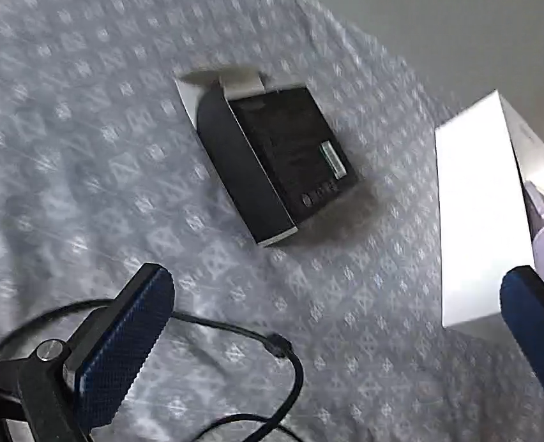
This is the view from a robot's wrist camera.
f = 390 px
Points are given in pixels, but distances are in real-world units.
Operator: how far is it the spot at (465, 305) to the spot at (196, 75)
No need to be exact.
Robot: 31 cm
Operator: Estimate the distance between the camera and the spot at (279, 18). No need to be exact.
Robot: 37 cm
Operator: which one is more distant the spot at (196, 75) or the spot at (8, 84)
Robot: The spot at (196, 75)
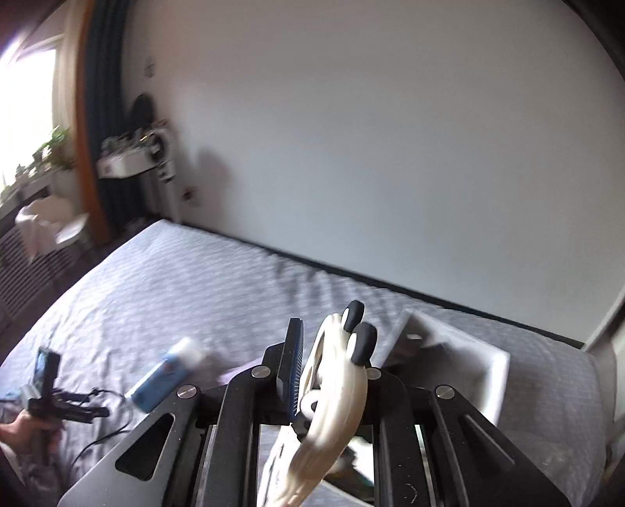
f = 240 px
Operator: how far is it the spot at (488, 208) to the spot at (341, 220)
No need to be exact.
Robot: 72 cm
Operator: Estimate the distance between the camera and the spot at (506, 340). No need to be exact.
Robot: 43 cm
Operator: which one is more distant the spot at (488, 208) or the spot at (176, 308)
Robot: The spot at (488, 208)
